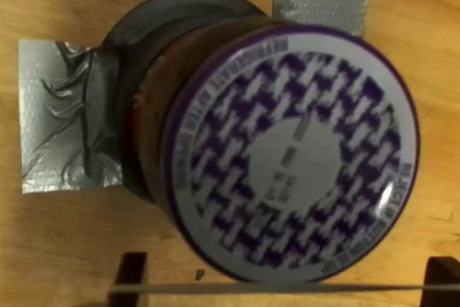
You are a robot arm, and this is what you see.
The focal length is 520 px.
the lid width, estimated	2.6 inches
the lid camera distance	5.1 inches
